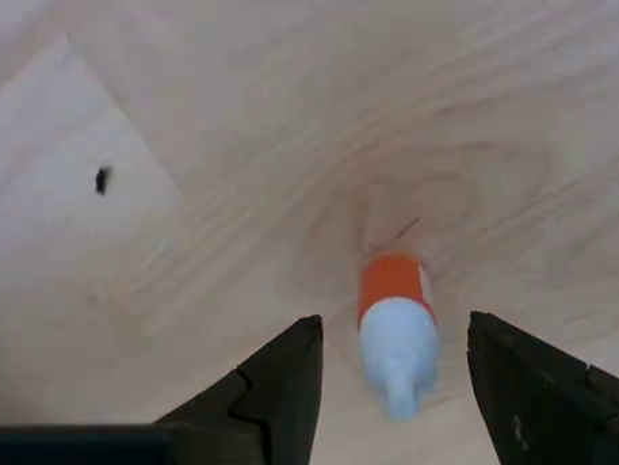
Width across the orange food coloring bottle, please. Reply in plain English.
A gripper closing on the orange food coloring bottle needs an opening of about 17mm.

Give me the range from the camera to the orange food coloring bottle. Reply in plain English.
The z-distance from the camera to the orange food coloring bottle is 96mm.

